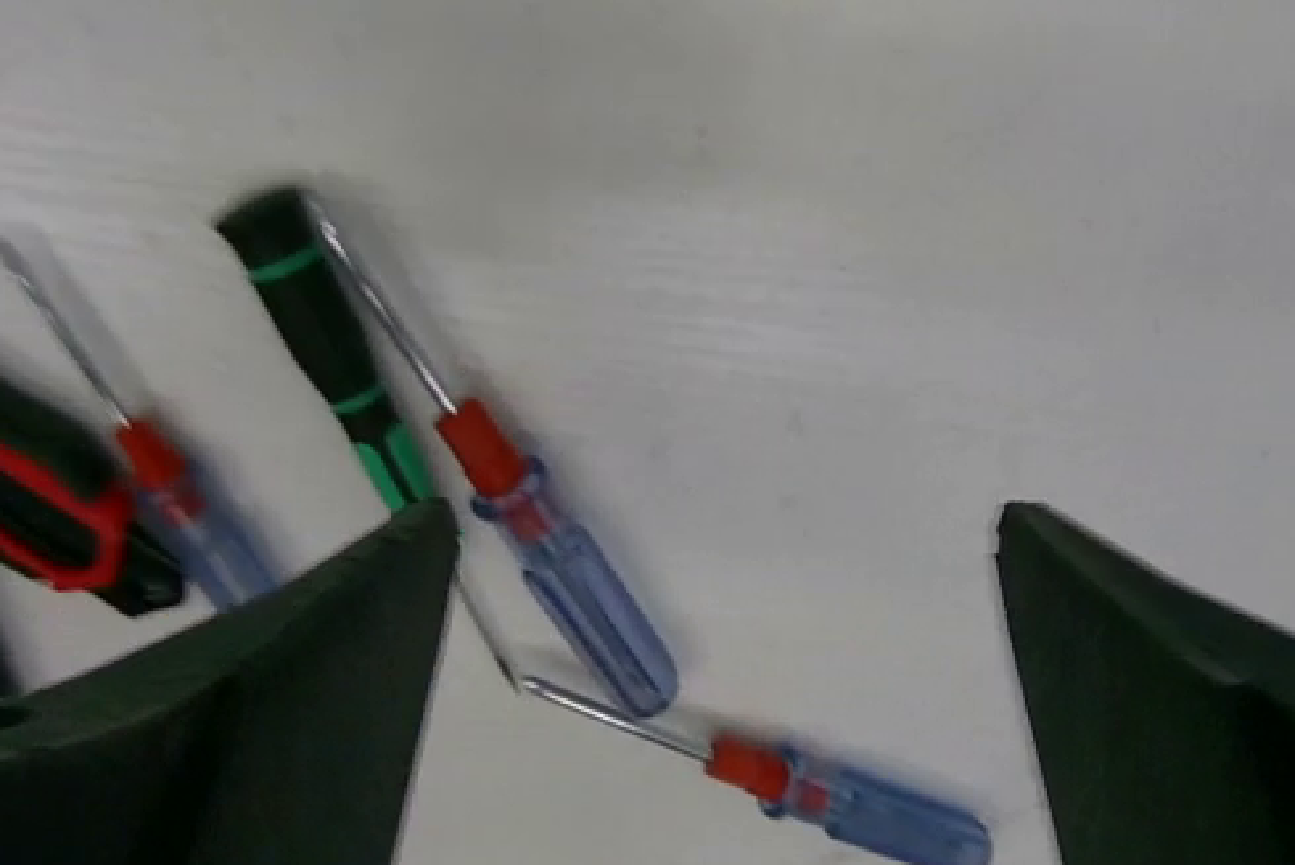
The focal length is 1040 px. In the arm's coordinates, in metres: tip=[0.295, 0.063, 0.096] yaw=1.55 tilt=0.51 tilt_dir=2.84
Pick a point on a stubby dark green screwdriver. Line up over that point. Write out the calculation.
Stubby dark green screwdriver: pixel (270, 234)
Going straight down, the gripper lands at: (650, 310)
Error right in the picture ≈ -0.080 m
Error up in the picture ≈ 0.025 m
Picture right, in the arm's axes = (cos(yaw), sin(yaw)) = (cos(1.55), sin(1.55)) = (0.021, 1.000)
Picture up, in the arm's axes = (-sin(yaw), cos(yaw)) = (-1.000, 0.021)
Move = error right × picture right + error up × picture up = -0.080 × (0.021, 1.000) + 0.025 × (-1.000, 0.021) = (-0.027, -0.079) m
Target = tip + move = (0.295, 0.063) + (-0.027, -0.079) = (0.268, -0.016) m
Length of the move = √((-0.027)² + (-0.079)²) = 0.083 m
Lined up already (within 0.02 m)? 0.083 ≥ 0.02, so no
